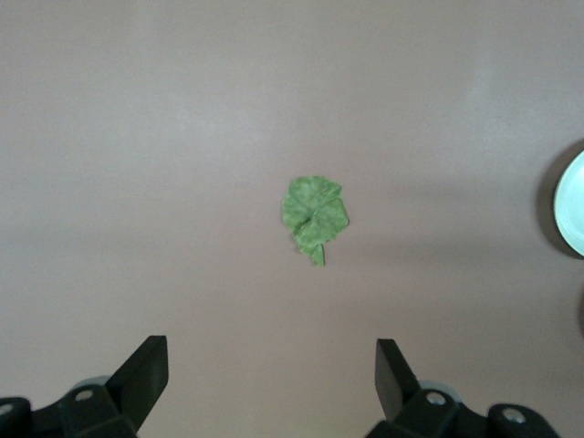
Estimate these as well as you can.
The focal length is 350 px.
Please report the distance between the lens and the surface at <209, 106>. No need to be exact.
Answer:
561mm
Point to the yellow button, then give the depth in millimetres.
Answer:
I don't see any yellow button in this image.
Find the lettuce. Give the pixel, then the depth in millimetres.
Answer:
<313, 215>, 575mm
